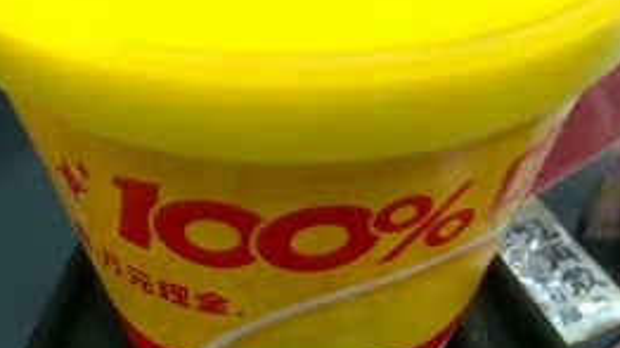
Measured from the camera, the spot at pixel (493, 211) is 7.0 cm away.
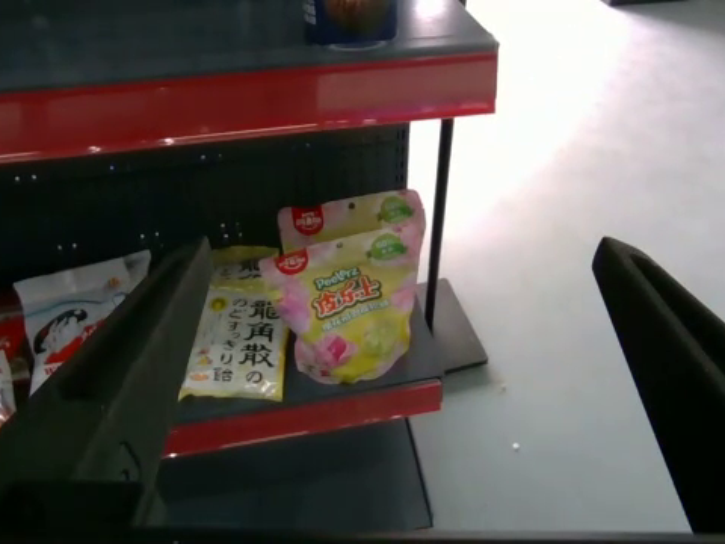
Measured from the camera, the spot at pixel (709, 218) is 160.9 cm away.
